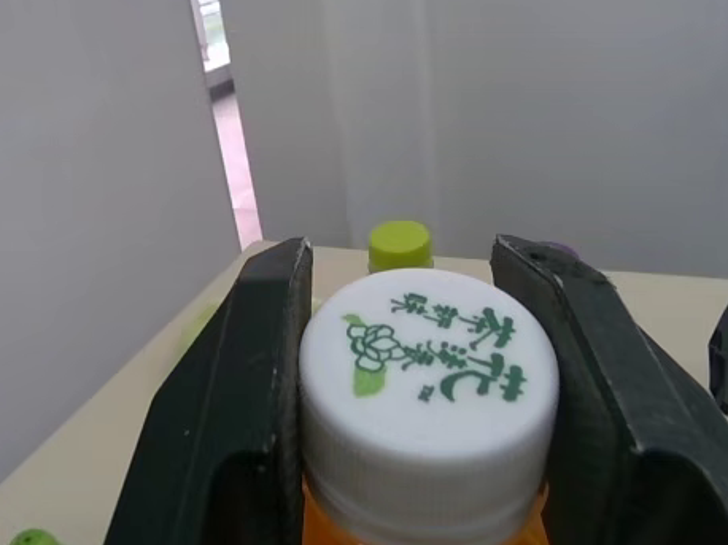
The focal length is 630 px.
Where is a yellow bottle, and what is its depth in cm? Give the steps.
Location: (429, 371)
Endpoints: (302, 422), (552, 422)
Size in pixels = 552 - 302 = 250 px
Real size ≈ 2.7 cm
Depth = focal length * real size / size in pixels = 630 * 2.7 / 250 = 6.8 cm
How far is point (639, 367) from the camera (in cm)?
6.3
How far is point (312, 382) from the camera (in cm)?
7.0
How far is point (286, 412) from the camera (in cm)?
6.4
